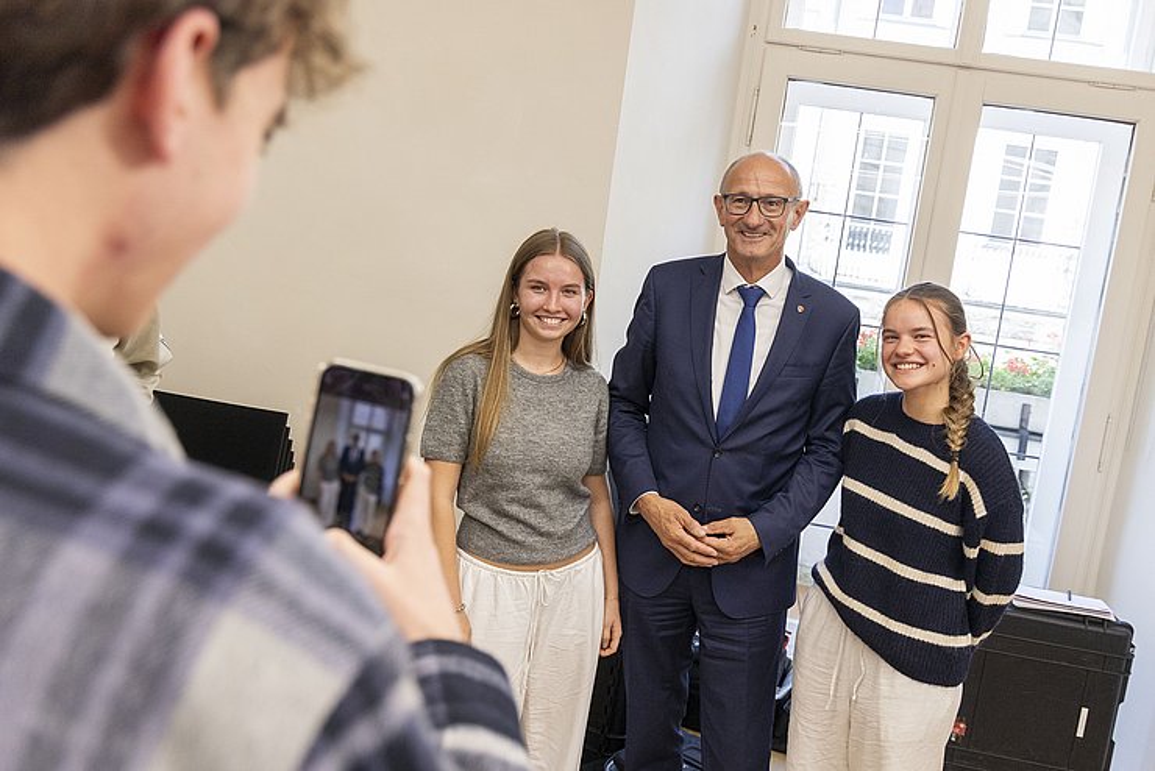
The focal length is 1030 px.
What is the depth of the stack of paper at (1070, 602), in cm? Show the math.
Edge pixels: (1012, 598), (1113, 612)
Physical size: about 29.1 cm
Size in the image = sqrt((1113 - 1012)^2 + (612 - 598)^2) = 102 px
Distance = focal length * physical size / size in the image = 1030 * 29.1 / 102 = 293.9 cm
